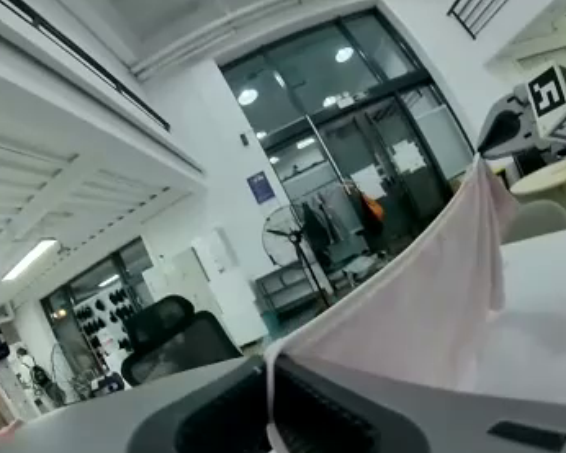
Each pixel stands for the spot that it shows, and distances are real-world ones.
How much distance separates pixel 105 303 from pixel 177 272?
193.8 centimetres

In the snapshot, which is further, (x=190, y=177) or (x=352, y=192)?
(x=352, y=192)

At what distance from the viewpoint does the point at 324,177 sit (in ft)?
12.49

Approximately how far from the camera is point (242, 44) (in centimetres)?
368.7

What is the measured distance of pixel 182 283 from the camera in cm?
316.3

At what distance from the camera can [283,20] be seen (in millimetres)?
3585

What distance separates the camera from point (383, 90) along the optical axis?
3879 millimetres

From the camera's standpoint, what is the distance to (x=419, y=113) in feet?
12.94

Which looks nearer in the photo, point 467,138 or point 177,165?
point 177,165

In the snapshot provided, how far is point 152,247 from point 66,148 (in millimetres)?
2205

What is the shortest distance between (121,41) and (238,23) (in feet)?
6.13

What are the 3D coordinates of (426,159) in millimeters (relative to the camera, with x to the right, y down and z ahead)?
(2424, -1145, 3841)

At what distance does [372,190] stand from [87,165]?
3691 mm

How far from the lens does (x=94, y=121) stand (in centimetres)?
129.3

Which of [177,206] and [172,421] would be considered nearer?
[172,421]

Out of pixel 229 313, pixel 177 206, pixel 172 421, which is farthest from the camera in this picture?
pixel 177 206

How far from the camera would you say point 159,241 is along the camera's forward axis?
3.54 meters

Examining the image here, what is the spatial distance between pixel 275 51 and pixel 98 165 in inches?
145.11

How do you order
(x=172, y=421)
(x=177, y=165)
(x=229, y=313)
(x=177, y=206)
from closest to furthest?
(x=172, y=421) → (x=177, y=165) → (x=229, y=313) → (x=177, y=206)

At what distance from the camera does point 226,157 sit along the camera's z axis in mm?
3637

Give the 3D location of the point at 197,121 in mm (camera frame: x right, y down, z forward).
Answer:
(-1356, -1699, 3662)

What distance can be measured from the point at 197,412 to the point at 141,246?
4.41 m

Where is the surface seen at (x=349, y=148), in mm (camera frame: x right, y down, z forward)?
(1076, -1273, 3869)
